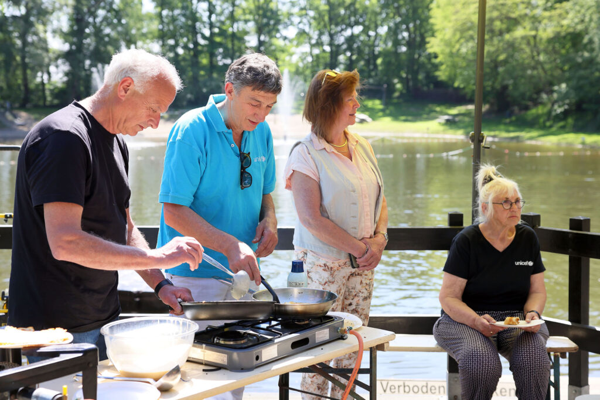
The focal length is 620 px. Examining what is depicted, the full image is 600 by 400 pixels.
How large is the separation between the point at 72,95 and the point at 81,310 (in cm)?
3594

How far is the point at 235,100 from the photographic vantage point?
1999 millimetres

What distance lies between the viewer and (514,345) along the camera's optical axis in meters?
2.47

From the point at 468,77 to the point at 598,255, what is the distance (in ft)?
112

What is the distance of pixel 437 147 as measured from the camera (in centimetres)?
2411

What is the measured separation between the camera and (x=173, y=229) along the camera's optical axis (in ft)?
6.63

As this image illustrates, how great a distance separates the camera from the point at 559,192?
1312 centimetres

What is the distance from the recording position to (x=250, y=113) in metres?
1.99

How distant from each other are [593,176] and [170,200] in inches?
636

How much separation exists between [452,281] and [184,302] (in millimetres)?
1404

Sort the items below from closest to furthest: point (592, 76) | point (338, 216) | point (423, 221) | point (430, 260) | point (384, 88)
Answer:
point (338, 216), point (430, 260), point (423, 221), point (592, 76), point (384, 88)

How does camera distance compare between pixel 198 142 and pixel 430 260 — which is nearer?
pixel 198 142

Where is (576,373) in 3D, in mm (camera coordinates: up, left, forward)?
(-805, -1280, 2861)

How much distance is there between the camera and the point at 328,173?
2391 millimetres

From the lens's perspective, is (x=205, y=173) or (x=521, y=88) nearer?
(x=205, y=173)

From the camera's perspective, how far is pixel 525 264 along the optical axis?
2594 mm

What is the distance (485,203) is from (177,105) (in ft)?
99.6

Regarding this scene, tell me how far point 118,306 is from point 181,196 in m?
0.38

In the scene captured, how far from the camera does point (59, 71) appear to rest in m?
36.6

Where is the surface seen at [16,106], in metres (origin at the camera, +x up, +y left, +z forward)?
(4.92, 14.95, 32.66)

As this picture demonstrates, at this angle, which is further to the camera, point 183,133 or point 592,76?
point 592,76

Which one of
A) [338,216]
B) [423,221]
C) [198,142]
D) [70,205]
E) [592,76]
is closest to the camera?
[70,205]

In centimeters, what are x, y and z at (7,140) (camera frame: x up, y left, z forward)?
(241, 1190, 2522)
